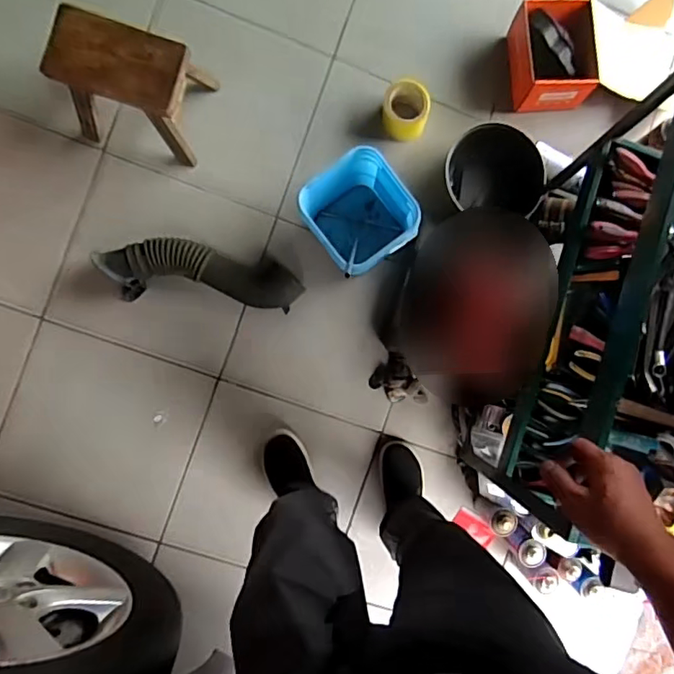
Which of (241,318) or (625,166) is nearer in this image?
(625,166)

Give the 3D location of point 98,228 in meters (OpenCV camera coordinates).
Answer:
(-0.494, -0.225, 1.299)

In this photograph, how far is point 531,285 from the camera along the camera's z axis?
112.8cm

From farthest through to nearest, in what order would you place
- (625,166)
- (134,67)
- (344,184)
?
(344,184), (134,67), (625,166)

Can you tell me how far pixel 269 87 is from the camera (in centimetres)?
132.9

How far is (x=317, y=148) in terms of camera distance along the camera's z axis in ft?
4.469

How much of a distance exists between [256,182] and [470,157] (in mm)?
497

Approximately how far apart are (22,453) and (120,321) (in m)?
0.362

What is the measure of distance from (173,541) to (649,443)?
3.610ft

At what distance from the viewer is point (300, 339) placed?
4.446 ft

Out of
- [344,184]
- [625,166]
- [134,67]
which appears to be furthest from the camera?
[344,184]

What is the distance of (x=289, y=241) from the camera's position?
52.82 inches

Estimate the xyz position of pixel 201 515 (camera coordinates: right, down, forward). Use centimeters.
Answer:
(-31.0, 42.6, 135.0)

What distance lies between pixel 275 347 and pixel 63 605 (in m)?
0.646

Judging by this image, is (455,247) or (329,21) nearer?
(455,247)

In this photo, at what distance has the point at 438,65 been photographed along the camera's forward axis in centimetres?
138.6

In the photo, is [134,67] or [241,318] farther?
[241,318]

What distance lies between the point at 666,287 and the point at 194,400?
3.449 feet

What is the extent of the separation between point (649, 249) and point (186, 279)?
38.40 inches

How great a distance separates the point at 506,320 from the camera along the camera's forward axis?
1.189m

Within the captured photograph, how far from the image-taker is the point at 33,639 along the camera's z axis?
3.088 feet

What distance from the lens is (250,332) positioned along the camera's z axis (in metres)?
1.352

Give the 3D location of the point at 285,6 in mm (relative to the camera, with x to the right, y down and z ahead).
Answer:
(-105, -767, 1383)
